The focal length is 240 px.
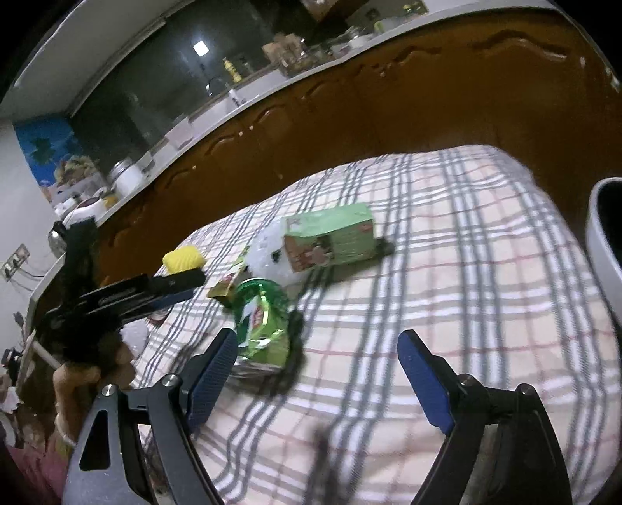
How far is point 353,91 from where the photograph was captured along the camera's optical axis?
1.154 m

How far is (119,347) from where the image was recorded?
165 millimetres

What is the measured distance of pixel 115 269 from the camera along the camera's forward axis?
794 millimetres

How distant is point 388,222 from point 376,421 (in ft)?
0.661

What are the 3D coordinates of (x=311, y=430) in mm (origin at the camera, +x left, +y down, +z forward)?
(3, 109, 134)

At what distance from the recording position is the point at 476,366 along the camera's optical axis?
114 mm

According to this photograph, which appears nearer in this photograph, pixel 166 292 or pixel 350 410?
pixel 350 410

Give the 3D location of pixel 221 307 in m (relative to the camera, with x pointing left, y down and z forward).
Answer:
(0.126, 0.053, 0.298)

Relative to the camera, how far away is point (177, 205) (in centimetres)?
132.6

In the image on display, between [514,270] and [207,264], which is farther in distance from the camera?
[207,264]

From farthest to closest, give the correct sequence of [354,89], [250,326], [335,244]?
[354,89] > [335,244] > [250,326]

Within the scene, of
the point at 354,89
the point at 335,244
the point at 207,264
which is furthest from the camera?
the point at 354,89

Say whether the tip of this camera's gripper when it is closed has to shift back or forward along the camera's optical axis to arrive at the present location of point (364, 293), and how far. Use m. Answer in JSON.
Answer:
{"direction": "forward", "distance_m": 0.077}

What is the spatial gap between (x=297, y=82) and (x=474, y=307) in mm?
1461

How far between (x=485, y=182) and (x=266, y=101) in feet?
4.388

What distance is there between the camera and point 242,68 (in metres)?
1.315

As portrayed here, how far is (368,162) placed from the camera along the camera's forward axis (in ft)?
1.768

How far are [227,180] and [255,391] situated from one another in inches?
55.15

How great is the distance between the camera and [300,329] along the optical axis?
210 millimetres

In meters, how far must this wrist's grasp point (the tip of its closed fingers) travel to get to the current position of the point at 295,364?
0.074

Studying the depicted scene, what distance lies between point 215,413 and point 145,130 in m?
2.366

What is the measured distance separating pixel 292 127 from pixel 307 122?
9.4cm

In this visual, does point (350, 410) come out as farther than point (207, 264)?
No

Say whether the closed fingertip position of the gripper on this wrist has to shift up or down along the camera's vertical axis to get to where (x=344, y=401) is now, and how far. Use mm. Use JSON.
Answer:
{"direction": "down", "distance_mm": 55}

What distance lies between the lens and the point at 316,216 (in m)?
0.221

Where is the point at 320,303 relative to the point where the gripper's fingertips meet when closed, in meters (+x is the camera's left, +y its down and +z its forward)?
(-0.003, -0.003, 0.093)

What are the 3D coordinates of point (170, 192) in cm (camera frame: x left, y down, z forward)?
(93.2, -48.3, 126.9)
